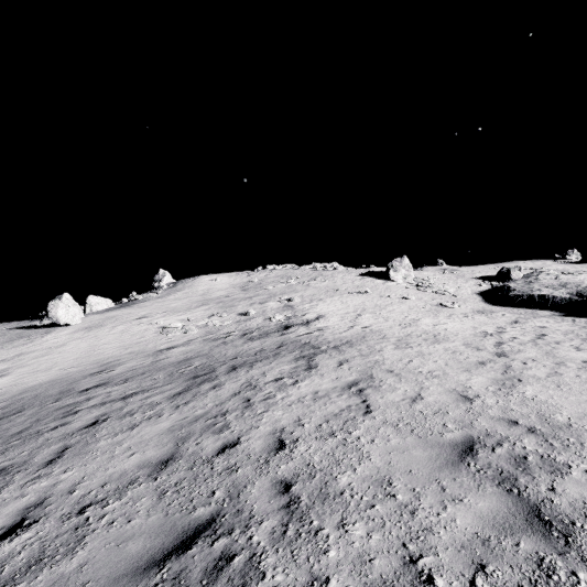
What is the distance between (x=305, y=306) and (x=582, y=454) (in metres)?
25.4

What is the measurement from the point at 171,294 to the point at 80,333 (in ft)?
63.6

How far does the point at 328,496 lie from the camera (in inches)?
178

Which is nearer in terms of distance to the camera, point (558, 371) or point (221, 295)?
point (558, 371)

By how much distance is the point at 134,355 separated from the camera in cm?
1892

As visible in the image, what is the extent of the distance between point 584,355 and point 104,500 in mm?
13060

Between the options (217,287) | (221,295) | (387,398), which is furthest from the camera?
(217,287)

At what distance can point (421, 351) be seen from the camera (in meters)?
12.4

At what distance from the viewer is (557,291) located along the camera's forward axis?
28.8 metres

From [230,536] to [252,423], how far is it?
3350 millimetres

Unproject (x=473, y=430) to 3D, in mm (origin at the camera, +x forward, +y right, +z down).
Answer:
(5849, 3103, 2376)

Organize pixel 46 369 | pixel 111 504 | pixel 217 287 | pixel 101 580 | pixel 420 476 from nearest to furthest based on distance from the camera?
pixel 101 580 → pixel 420 476 → pixel 111 504 → pixel 46 369 → pixel 217 287

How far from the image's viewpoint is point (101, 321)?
94.0ft

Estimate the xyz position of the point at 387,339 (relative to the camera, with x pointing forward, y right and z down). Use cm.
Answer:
(1536, 416, 210)

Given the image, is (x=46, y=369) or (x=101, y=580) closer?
(x=101, y=580)

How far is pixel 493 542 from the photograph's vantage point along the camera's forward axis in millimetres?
3323

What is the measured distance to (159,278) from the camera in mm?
59487

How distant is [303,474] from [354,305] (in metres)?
24.9

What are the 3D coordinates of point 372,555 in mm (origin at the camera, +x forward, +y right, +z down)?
(3395, 802, 2656)

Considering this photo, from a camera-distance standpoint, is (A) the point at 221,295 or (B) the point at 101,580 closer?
(B) the point at 101,580

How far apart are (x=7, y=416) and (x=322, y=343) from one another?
11217mm

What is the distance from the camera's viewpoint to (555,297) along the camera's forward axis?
92.1ft

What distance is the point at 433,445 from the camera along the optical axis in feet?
18.1
